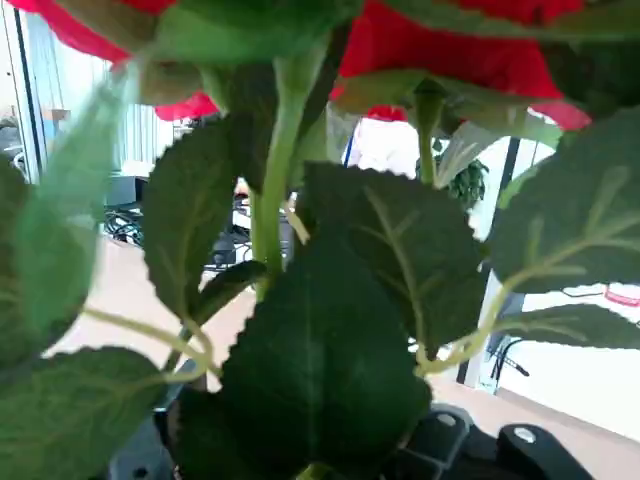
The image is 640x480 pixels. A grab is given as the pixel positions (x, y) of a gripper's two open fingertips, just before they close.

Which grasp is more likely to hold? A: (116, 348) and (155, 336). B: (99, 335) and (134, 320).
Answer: B

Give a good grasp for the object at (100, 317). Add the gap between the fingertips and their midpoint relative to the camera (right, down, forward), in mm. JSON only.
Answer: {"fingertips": [[102, 337], [139, 325]], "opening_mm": 52, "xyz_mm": [-285, 122, 550]}

